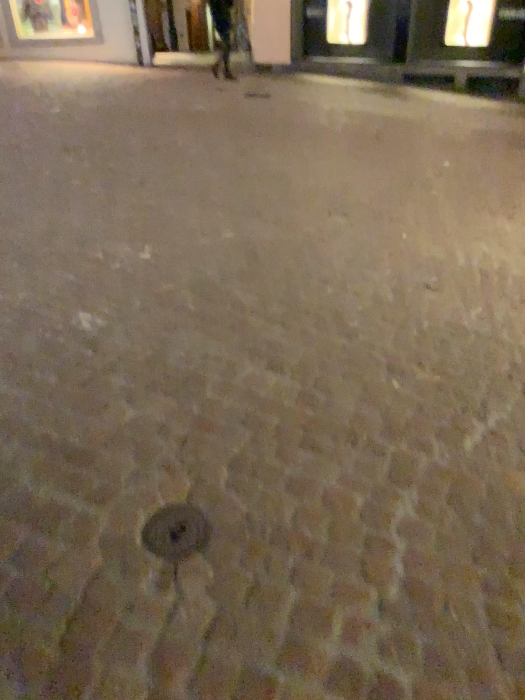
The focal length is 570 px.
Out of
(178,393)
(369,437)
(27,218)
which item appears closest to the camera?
(369,437)

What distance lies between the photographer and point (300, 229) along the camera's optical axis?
396cm

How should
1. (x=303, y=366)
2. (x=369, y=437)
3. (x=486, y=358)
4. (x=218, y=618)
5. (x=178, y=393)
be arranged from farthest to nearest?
1. (x=486, y=358)
2. (x=303, y=366)
3. (x=178, y=393)
4. (x=369, y=437)
5. (x=218, y=618)

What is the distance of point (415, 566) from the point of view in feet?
4.99

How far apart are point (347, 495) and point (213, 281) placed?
164 centimetres

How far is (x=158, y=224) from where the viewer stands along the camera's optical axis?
386 cm

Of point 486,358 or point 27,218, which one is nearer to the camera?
point 486,358

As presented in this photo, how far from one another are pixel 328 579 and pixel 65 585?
2.16 ft

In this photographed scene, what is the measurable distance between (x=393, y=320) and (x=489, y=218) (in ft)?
7.30

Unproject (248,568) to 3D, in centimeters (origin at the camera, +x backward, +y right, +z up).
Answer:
(-149, -3, -59)

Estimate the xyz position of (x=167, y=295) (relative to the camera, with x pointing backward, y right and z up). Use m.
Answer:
(-2.89, -0.48, 0.24)

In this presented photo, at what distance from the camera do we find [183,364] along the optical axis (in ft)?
7.66

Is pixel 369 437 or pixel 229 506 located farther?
pixel 369 437

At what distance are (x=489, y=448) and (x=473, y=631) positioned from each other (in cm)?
76

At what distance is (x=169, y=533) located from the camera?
158 centimetres

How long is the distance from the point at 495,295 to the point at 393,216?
143cm

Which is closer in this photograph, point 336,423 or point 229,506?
point 229,506

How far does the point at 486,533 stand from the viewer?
1639 mm

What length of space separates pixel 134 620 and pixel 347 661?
499 millimetres

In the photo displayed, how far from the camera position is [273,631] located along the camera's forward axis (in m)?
1.33

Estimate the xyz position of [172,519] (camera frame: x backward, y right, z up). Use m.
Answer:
(-1.63, -0.25, -0.50)

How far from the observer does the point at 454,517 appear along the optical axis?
169 centimetres

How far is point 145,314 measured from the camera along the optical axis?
2.69 metres
